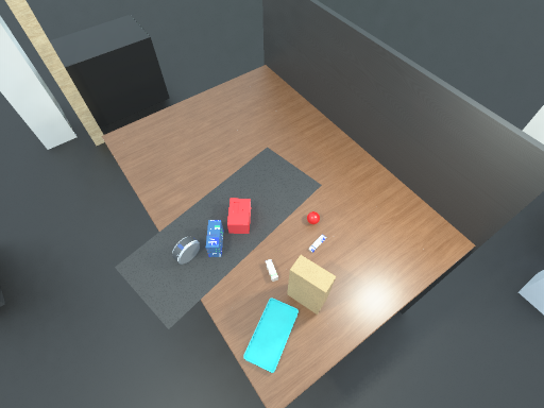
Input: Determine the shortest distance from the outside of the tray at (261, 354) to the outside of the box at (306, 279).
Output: 22 mm.
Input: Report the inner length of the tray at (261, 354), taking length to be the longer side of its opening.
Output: 174 mm.
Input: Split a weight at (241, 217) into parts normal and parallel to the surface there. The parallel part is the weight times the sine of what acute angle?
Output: 2 deg.
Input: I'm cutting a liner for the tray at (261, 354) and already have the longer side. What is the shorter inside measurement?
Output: 85 mm.
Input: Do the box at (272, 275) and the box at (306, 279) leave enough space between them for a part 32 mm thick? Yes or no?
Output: Yes.
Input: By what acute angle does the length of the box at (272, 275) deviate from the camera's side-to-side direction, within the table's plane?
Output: 70 deg.
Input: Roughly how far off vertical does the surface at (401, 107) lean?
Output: 0 deg.
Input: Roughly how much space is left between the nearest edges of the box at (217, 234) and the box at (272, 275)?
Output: 140 mm.
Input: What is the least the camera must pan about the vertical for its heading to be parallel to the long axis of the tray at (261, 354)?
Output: 24 deg.
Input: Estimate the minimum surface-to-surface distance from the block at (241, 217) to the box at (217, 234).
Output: 19 mm.
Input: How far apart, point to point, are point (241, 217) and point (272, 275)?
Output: 210 mm.
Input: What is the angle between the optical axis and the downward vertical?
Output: 33 deg.
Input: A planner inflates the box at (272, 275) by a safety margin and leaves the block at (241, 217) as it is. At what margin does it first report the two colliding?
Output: 119 mm.
